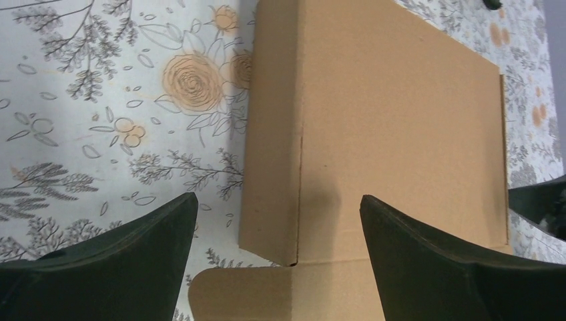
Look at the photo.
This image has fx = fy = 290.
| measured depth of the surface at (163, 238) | 10.8 centimeters |
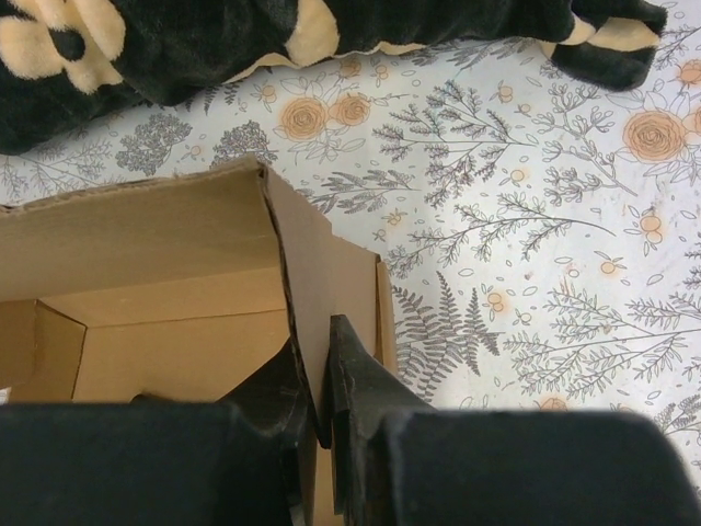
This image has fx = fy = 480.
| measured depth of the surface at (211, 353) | 36.3 centimeters |
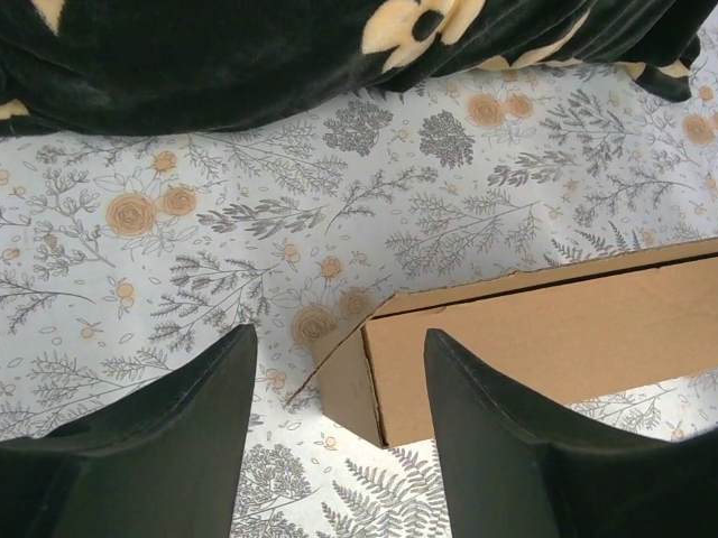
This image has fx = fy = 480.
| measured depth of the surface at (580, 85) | 53.8 centimeters |
